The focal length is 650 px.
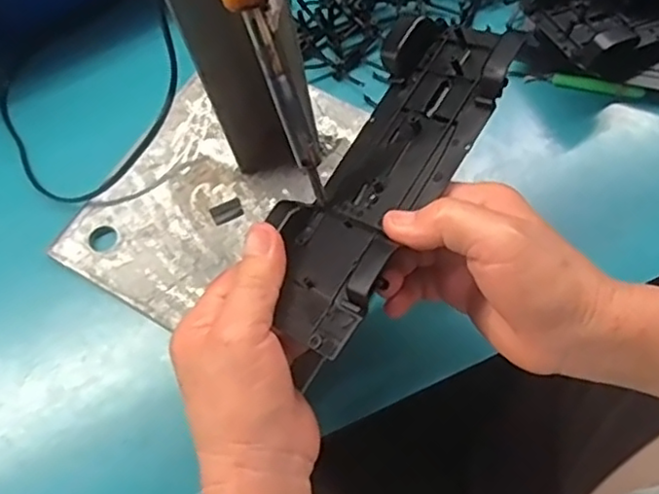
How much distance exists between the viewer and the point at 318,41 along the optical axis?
0.484 meters

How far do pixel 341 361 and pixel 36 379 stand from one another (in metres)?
0.190

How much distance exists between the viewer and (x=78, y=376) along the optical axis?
0.410 meters

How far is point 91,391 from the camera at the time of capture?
1.327 ft

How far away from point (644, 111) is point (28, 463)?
1.484 feet

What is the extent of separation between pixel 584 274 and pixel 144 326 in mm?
267

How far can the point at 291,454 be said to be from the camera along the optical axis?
11.84 inches

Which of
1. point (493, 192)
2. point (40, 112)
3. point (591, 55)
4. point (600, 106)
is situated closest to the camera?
point (493, 192)

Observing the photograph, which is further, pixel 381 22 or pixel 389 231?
pixel 381 22

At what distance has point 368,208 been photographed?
1.085 ft

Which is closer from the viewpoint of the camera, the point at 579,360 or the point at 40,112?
the point at 579,360

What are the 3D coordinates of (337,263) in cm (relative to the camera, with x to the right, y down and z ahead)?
(0.4, 0.8, 32.0)

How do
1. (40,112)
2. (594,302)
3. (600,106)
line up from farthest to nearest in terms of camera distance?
(40,112), (600,106), (594,302)

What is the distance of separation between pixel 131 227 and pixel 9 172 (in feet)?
0.342

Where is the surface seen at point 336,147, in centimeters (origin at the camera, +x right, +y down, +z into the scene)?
(0.5, -6.9, 44.9)

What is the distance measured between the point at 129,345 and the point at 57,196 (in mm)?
123

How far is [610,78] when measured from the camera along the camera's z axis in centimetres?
44.3

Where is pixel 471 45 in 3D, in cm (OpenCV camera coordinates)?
(7.8, -11.1, 35.1)

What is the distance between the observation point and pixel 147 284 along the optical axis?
1.383 feet

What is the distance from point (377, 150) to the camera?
349mm

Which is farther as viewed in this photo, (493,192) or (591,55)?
(591,55)

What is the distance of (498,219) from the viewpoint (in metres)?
0.283

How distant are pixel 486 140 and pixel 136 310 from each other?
257 mm
